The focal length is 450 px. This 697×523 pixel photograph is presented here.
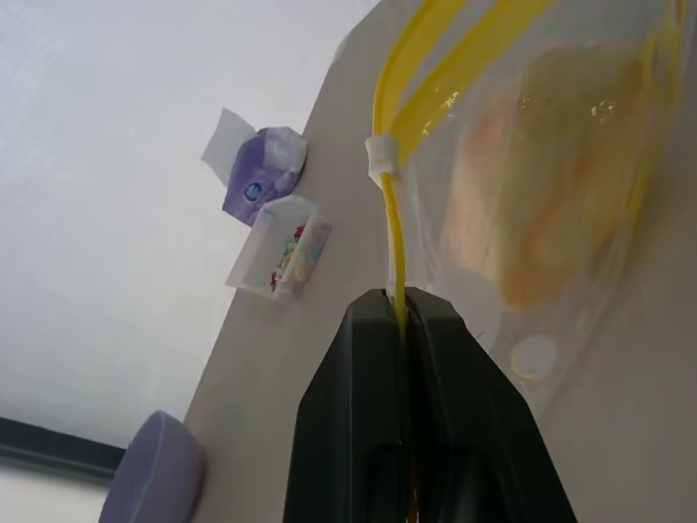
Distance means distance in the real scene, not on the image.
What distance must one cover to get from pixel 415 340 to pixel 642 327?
111 millimetres

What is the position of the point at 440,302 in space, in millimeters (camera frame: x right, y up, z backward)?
(17, -8, -83)

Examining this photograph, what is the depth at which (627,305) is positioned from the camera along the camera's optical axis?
153mm

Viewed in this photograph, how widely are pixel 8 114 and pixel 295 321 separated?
22.47 inches

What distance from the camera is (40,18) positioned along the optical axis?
66.8 centimetres

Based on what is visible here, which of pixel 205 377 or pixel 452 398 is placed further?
pixel 205 377

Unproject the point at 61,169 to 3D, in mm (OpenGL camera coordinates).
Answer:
(-434, 140, -689)

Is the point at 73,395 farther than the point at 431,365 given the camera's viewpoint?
Yes

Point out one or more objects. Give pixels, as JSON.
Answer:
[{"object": "clear plastic bag", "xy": [556, 184]}]

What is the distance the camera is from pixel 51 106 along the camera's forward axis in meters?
0.68

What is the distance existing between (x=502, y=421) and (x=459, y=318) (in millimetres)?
19

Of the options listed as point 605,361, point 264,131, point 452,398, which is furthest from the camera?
point 264,131

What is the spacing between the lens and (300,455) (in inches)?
2.41

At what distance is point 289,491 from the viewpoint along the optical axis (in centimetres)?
5.8

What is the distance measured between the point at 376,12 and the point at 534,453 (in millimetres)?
726

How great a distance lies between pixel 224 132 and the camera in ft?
2.03

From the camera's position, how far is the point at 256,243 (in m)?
0.52

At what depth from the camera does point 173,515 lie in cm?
39.7
